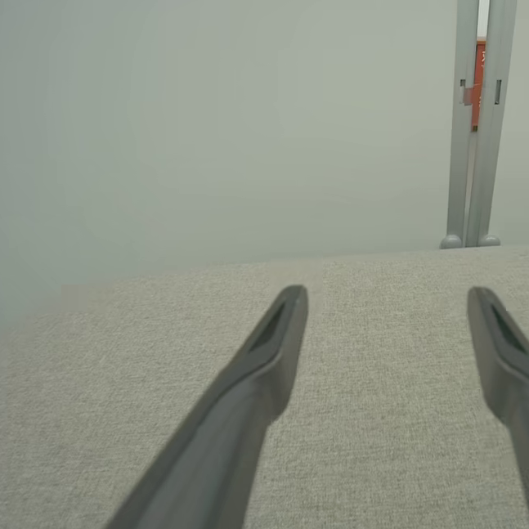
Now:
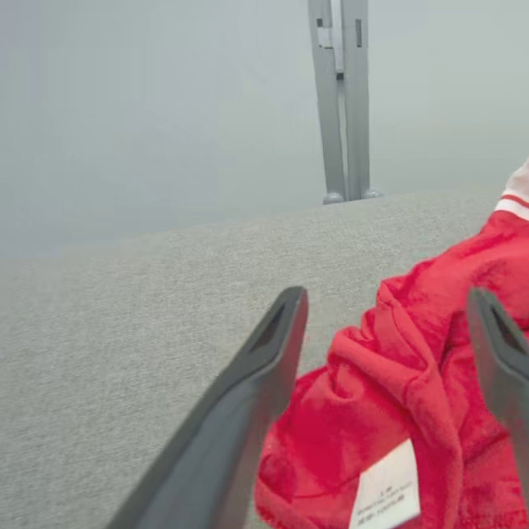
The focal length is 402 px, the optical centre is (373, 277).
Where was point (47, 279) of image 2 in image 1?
[236, 291]
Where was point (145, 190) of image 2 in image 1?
[288, 220]
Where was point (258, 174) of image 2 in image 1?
[386, 214]
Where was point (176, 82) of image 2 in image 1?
[330, 130]
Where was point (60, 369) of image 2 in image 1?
hidden
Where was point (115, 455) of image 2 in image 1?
[314, 448]
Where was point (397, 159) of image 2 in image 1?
[518, 209]
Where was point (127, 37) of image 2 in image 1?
[298, 92]
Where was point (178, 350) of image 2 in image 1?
[355, 366]
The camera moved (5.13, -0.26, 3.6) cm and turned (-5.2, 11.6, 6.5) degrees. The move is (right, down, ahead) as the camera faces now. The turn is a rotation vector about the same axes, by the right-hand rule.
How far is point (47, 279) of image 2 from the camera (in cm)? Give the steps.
In image 1: (236, 291)
Lens distortion: too large to triangulate
Depth by eye ≈ 29.6 cm
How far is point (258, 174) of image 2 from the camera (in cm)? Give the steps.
In image 1: (386, 214)
Lens distortion: small
Corrected for the turn = (386, 214) rotated by (5.2, -11.6, -6.5) degrees = (294, 178)
Parallax in x = 294 - 258 = 36 px
Pixels from centre = 294 - 373 = -79 px
Depth = (focal length × move right - pixels from centre × move ahead) / parallax = (402 × 5.13 - (-79) × 3.6) / 36 = (2062.26 - (-284.4)) / 36 = 2346.66 / 36 = 65.2 cm
